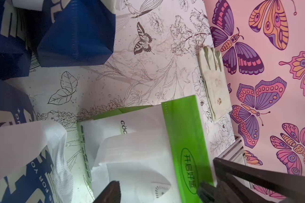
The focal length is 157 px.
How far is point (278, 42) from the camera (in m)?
0.527
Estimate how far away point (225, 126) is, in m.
0.635
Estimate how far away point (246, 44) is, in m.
0.605
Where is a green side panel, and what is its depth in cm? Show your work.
Pixel: (185, 148)
Endpoints: (175, 174), (210, 167)
Apparent size = sqrt((210 - 175)**2 + (174 - 167)**2) = 36 px
Real size ~ 3.1 cm
Distance from the camera = focal length * real size / apparent size = 157 * 3.1 / 36 = 13.5 cm
